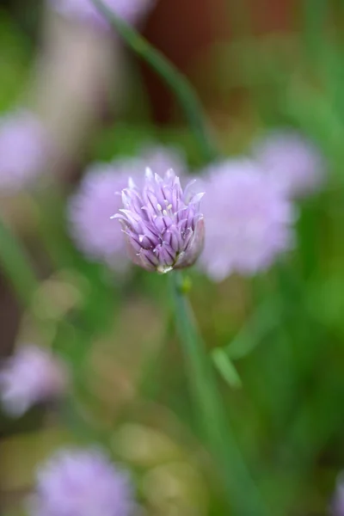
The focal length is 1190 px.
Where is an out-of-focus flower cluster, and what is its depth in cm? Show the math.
Pixel: (242, 219)
Edges: (242, 160), (242, 273)
Apparent size = 273 - 160 = 113 px
True size ≈ 3.0 cm
Depth = focal length × true size / apparent size = 1190 × 3.0 / 113 = 31.6 cm
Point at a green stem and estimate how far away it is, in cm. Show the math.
Pixel: (213, 411)
Edges: (170, 275), (248, 514)
Apparent size = √((248 - 170)² + (514 - 275)²) = 251 px
True size ≈ 6.0 cm
Depth = focal length × true size / apparent size = 1190 × 6.0 / 251 = 28.4 cm
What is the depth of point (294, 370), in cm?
36.9
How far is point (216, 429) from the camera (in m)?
0.278
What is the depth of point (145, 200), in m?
0.233
